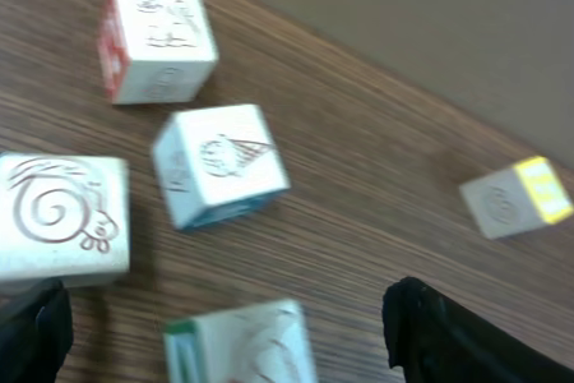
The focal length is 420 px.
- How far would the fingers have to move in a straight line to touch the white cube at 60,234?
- 4.4 centimeters
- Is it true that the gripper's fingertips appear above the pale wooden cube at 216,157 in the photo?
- no
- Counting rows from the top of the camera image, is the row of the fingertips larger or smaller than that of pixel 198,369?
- smaller
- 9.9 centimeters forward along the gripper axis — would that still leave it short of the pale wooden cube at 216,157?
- no
